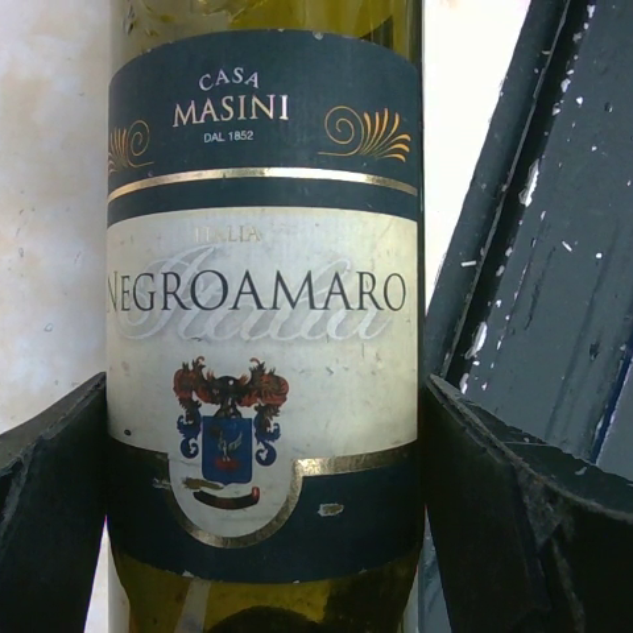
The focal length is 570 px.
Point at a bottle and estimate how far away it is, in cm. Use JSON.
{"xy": [265, 271], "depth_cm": 10.2}
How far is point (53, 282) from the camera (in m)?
0.207
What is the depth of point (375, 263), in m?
0.107
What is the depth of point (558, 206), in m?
0.221
